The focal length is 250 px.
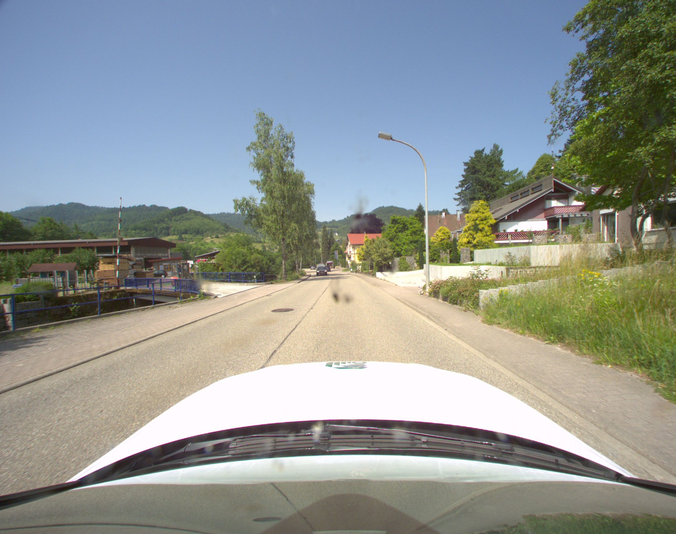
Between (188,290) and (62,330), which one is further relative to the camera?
(188,290)

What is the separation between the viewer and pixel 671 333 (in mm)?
3347

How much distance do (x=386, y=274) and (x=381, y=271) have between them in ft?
6.83

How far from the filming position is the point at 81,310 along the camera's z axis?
57.5 ft

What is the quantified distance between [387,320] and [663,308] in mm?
4949

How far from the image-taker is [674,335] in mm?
3265

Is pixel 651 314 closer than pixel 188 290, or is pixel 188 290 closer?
pixel 651 314

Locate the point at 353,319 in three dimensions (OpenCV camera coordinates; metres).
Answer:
(0.30, 1.54, 7.28)

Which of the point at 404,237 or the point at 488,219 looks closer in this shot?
the point at 488,219

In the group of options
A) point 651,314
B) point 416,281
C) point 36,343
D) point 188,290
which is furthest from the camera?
point 416,281

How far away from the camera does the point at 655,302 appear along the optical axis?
151 inches

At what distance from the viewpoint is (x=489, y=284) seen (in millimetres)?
8679

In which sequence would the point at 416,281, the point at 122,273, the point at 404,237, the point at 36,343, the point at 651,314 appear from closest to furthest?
1. the point at 651,314
2. the point at 36,343
3. the point at 416,281
4. the point at 122,273
5. the point at 404,237

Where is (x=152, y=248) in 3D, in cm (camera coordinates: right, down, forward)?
(-5353, -482, 7114)

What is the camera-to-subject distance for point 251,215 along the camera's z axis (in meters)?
25.7

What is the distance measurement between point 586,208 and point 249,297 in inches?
711

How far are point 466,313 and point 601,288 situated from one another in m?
2.85

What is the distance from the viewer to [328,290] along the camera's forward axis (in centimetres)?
1632

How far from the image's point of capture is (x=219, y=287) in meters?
20.9

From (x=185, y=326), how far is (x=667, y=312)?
9.77 meters

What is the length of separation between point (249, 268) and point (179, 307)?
25.9m

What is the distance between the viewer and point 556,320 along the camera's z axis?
15.2 feet

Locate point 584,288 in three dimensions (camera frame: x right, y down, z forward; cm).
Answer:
(541, 50, 565)
